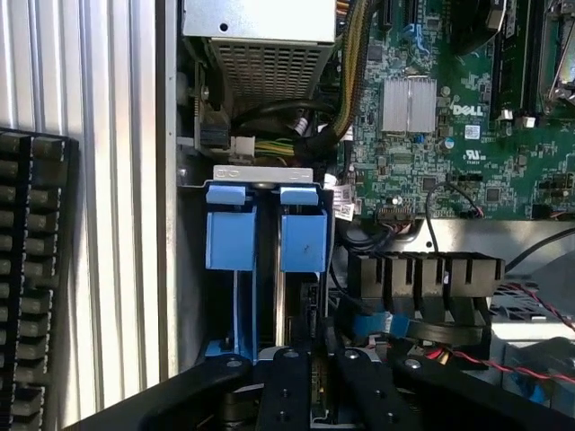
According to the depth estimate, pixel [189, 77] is 6 in from the camera.
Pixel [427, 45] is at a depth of 12 in.
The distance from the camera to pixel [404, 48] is 12 in.
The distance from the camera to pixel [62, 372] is 13 in.
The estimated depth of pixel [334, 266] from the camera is 12 in.
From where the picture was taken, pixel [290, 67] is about 7 in away.
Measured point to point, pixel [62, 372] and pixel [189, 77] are 12 in apart.
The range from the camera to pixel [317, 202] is 6 in.
